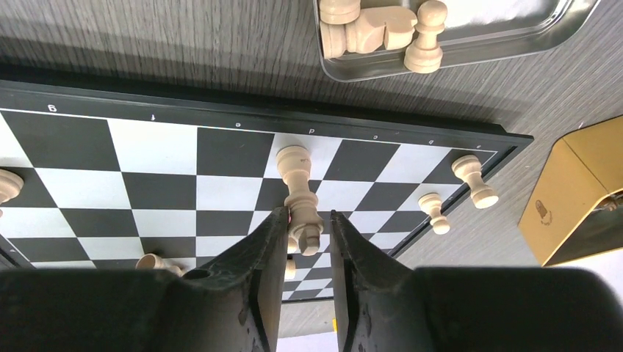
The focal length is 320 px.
In this photo, the way the toppled pawn seen at column 429, row 202 must go, left or right, to reach the board seen at column 141, row 159 is left.
If the board seen at column 141, row 159 were picked up and set down at the tray seen at column 498, row 29, it would have traveled across the image to the right.
Horizontal move in the image needed to bring the tray seen at column 498, row 29 to the dozen pale beige wooden chessmen seen at column 381, row 26: left.
toward the tray seen at column 498, row 29, the camera-relative depth direction for the toppled pawn seen at column 429, row 202: closer
toward the toppled pawn seen at column 429, row 202, the camera-relative depth direction for the board seen at column 141, row 159: farther
